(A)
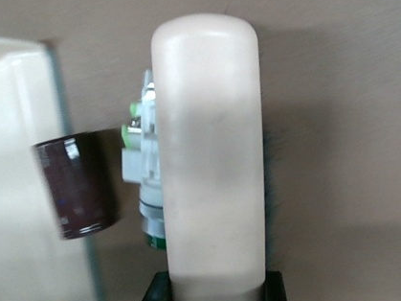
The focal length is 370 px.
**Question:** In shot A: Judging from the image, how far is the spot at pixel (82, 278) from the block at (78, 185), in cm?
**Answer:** 7.0 centimetres

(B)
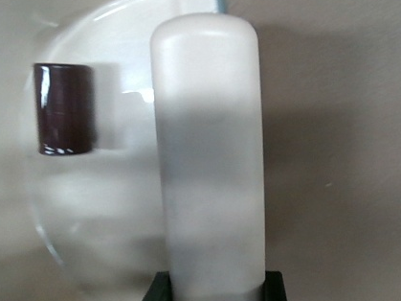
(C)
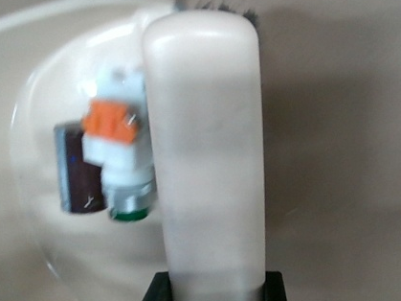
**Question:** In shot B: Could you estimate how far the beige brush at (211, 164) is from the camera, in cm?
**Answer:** 13.4 centimetres

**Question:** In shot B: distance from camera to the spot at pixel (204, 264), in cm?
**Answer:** 14.2 centimetres

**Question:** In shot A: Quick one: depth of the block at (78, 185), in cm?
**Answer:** 18.6 centimetres

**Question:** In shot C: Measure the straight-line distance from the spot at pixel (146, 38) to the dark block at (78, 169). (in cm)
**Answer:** 11.9 centimetres

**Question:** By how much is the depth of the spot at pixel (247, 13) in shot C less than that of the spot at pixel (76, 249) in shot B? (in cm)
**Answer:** 8.3 centimetres

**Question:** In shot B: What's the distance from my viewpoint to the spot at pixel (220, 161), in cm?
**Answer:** 13.4 centimetres

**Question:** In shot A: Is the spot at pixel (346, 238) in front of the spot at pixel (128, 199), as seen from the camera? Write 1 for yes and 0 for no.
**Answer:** 1

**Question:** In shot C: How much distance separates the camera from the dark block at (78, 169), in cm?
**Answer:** 22.4 centimetres

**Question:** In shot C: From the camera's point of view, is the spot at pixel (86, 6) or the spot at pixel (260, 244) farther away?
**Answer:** The spot at pixel (86, 6)

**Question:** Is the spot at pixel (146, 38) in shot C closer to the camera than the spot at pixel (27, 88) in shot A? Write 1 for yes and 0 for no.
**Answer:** 1

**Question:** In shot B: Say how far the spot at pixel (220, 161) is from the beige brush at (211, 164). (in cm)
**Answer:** 0.4 centimetres

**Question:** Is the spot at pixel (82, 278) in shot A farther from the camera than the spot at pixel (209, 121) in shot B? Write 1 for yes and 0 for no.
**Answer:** 1

